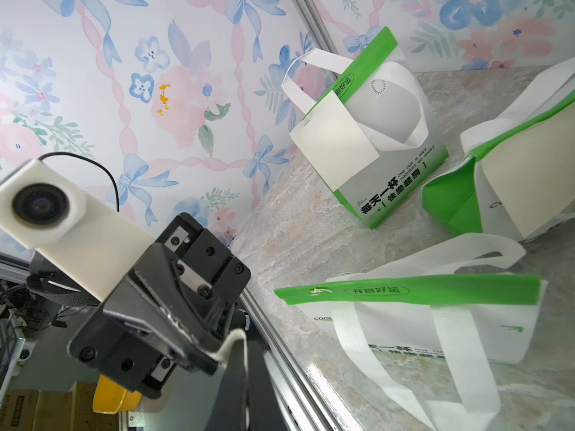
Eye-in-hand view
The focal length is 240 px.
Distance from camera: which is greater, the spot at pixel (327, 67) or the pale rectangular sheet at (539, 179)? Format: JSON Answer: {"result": "spot at pixel (327, 67)"}
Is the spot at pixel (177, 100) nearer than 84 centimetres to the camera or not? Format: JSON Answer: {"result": true}
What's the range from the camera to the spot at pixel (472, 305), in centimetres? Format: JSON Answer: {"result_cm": 20.4}
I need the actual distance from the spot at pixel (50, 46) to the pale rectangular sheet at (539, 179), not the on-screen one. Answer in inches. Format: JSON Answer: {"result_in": 31.1}
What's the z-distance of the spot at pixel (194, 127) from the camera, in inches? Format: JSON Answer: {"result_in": 25.7}
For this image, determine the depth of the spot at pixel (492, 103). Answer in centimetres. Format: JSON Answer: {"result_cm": 54.3}
